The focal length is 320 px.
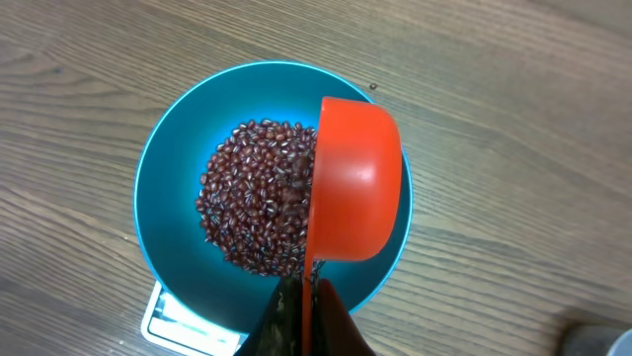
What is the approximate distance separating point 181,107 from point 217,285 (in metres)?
0.12

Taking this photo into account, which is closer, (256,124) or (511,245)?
(256,124)

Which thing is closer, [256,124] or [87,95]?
[256,124]

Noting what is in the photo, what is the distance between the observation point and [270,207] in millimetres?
241

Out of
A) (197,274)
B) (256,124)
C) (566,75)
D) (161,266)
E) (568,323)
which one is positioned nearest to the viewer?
(161,266)

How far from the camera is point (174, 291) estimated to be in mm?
183

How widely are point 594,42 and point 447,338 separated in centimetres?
33.6

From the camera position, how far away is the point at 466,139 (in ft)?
1.01

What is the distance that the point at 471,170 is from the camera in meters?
0.30

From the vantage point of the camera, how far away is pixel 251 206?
241mm

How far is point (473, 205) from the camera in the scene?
0.985ft

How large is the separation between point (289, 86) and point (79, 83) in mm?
222

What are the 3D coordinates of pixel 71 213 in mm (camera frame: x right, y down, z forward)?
(-216, 33, 284)

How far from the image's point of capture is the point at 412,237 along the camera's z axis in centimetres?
29.3

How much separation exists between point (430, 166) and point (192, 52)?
25.5 centimetres

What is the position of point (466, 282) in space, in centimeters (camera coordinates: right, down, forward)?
(13.9, 9.6, 29.0)

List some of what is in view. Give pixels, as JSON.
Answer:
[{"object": "scoop", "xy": [357, 183]}]

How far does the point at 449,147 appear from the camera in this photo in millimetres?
307
